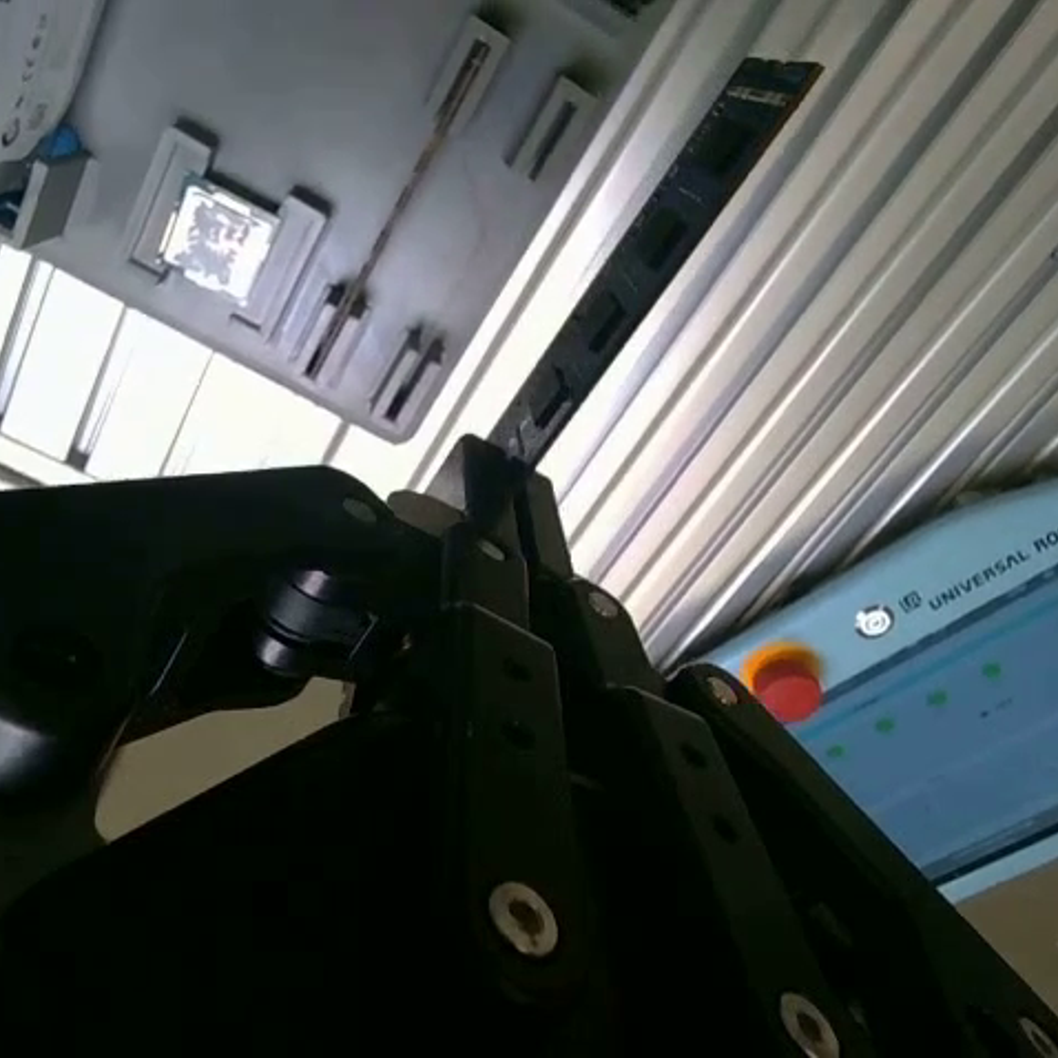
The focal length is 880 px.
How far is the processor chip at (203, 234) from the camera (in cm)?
31.9
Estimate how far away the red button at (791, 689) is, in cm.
38.7
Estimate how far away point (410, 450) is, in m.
0.39
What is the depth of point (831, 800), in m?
0.10
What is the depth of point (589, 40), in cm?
30.8
